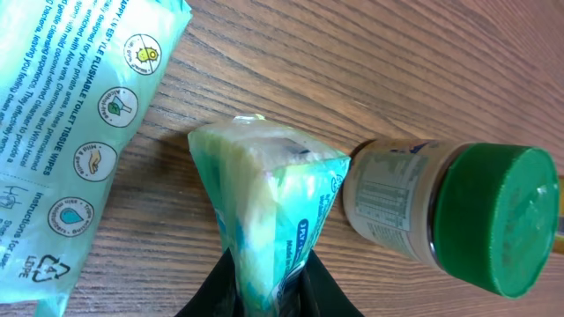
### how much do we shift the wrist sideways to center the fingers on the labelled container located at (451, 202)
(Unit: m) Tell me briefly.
0.072 m right.

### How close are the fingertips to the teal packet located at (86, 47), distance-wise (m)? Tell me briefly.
It measures 0.090 m.

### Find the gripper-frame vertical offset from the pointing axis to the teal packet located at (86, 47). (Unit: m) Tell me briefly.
Shift 0.066 m up.

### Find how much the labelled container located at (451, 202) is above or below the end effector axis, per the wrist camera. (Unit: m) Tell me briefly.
Moving 0.005 m up aligns it.

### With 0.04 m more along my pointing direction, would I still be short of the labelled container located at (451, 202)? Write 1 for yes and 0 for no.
0

